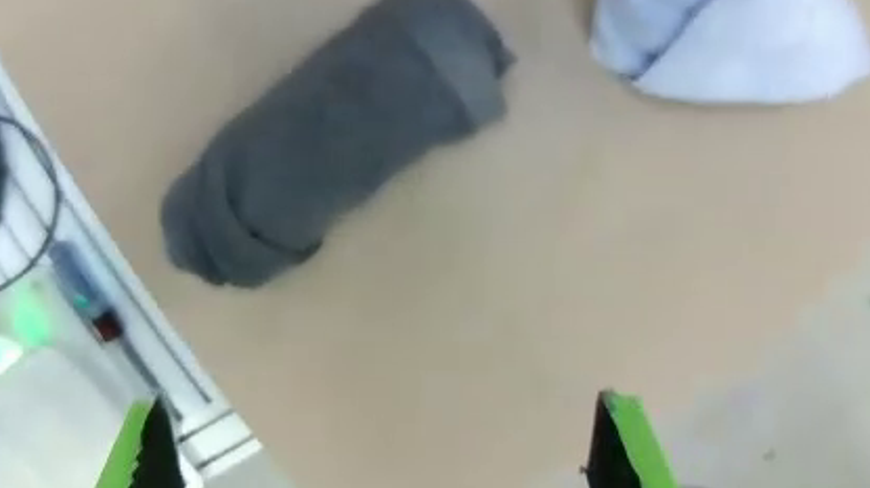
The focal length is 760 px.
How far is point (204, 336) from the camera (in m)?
0.46
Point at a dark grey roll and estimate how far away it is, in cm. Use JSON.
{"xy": [403, 84], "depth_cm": 36.8}
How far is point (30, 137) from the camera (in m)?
0.58
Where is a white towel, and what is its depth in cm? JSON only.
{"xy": [720, 11], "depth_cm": 32.4}
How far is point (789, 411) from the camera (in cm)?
149.9
